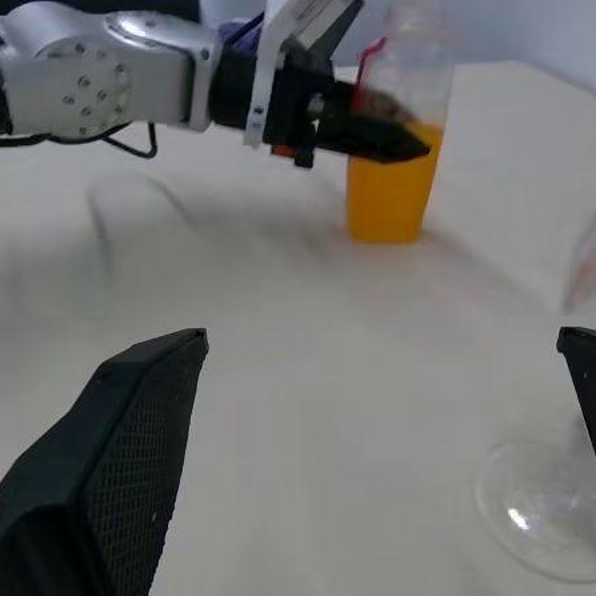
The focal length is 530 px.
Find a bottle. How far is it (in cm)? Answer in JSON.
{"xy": [407, 64], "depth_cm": 30.9}
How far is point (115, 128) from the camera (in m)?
0.319
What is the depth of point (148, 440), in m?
0.072
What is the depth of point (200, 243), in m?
0.377
